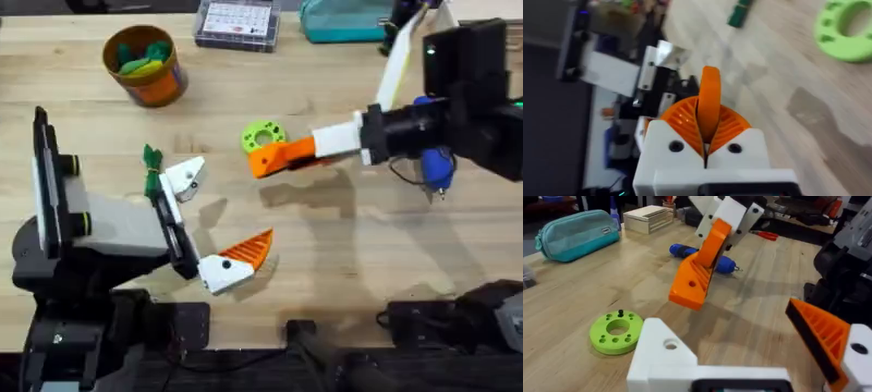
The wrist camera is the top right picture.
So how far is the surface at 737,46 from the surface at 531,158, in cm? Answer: About 190.0 centimetres, straight-line.
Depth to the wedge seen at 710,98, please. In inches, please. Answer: It's about 6.8 inches away.
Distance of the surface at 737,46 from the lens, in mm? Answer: Maybe 436 millimetres.
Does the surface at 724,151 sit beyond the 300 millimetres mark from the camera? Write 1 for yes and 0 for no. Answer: 0
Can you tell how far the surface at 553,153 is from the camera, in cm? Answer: 163.1 centimetres from the camera.
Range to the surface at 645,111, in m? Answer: I'd estimate 0.341 metres.
